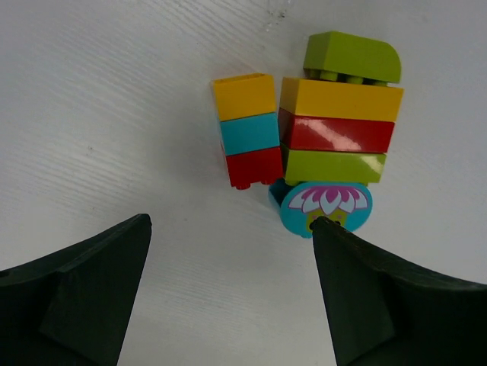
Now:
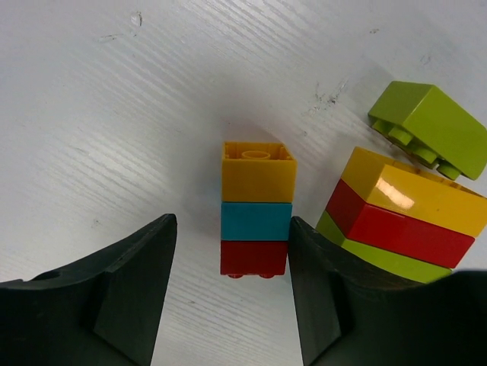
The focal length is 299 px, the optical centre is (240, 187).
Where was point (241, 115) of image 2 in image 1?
[207, 34]
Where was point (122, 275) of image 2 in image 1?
on the gripper
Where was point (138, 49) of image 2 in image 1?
out of view
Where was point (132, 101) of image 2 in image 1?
[112, 28]
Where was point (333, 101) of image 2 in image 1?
[283, 16]
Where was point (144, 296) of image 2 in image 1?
on the gripper
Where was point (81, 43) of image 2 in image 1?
out of view
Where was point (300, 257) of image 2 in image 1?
on the gripper
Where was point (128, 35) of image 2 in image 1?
out of view
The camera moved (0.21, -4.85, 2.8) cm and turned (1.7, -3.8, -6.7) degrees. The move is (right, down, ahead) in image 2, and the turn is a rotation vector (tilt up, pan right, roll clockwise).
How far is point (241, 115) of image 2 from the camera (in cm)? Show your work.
Same point in image 1: (207, 34)
Lens distortion: small
Without the rotation = (207, 34) rotated by (-1.7, 3.8, 6.7) degrees = (244, 44)
Disparity in y = 44 − 115 = -71 px
Pixels from centre = 44 − 187 = -143 px
Depth = (focal length × move down − pixels from centre × move ahead) ÷ disparity = (299 × (-4.85) − (-143) × 2.8) ÷ (-71) = (-1450.15 − (-400.4)) ÷ (-71) = -1049.75 ÷ (-71) = 14.8 cm
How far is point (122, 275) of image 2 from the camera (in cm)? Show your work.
Same point in image 1: it moves with the camera, so can't triangulate
Estimated depth ≈ 8.4 cm
